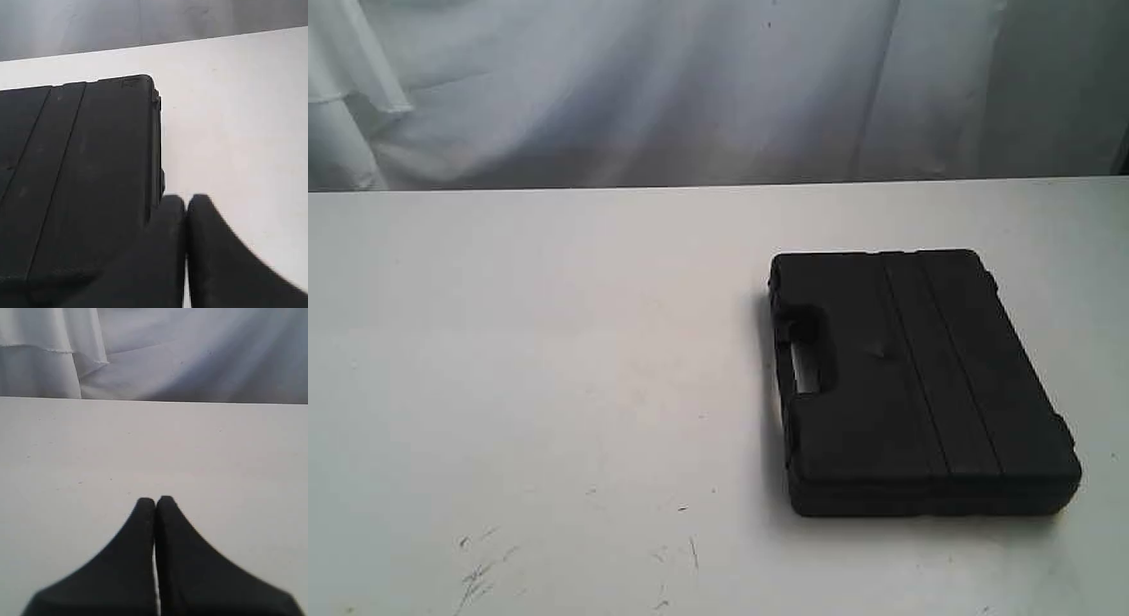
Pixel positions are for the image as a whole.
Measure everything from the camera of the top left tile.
Input: distance from camera to the case at <36, 193>?
Output: 328 millimetres
Input: For this image, determine the depth of the spot at <55, 214>.
Output: 306 millimetres
Input: Depth reading at the spot at <166, 124>?
Output: 491 millimetres
